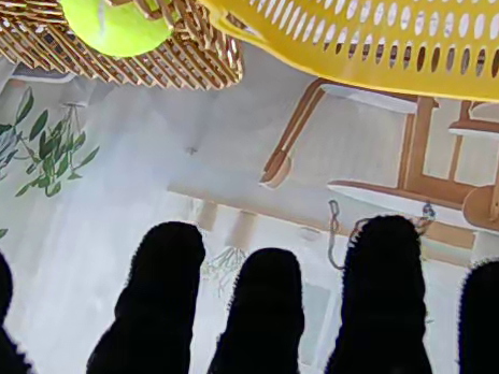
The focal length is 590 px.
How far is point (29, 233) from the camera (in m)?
0.963
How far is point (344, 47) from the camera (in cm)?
29.4
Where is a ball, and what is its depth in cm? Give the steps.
Position in the image: (115, 30)
Opposite edges: (62, 12), (162, 41)
Span in pixels = √((162 - 62)² + (41 - 12)²) = 104 px
Real span ≈ 5.4 cm
Distance = focal length · real span / span in pixels = 590 · 5.4 / 104 = 30.6 cm
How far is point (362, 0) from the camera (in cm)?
28.6
